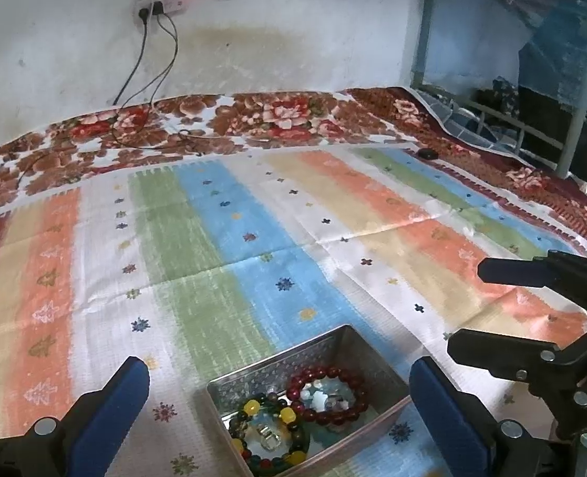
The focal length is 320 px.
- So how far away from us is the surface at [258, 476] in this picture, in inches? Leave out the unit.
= 8.3
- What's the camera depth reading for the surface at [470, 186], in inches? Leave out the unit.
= 32.9
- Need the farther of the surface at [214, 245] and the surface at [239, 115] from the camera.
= surface at [239, 115]
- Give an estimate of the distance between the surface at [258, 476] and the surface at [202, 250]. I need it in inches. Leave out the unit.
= 13.1
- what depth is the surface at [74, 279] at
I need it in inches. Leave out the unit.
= 15.1
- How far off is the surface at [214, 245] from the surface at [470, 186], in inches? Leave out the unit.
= 29.3
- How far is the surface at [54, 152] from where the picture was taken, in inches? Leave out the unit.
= 29.8
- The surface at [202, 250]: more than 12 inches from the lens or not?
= Yes
